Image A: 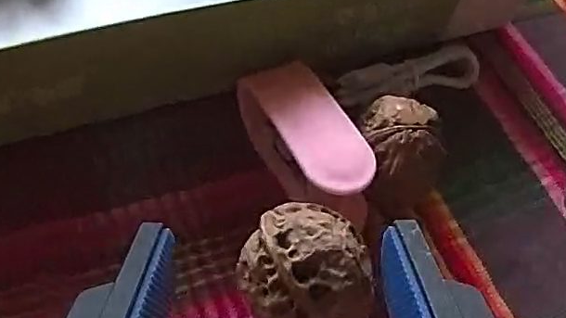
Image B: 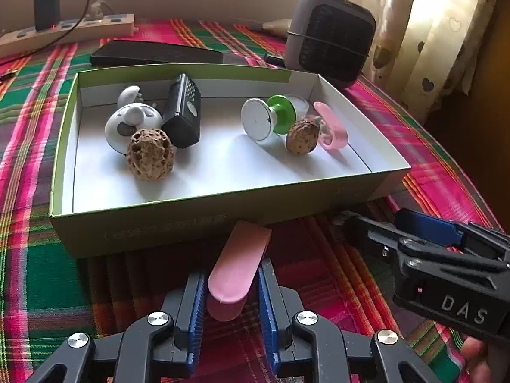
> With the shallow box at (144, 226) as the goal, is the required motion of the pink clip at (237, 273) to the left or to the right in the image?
left
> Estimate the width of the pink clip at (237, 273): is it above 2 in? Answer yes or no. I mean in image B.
no
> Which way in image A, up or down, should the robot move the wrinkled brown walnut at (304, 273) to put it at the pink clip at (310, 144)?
up
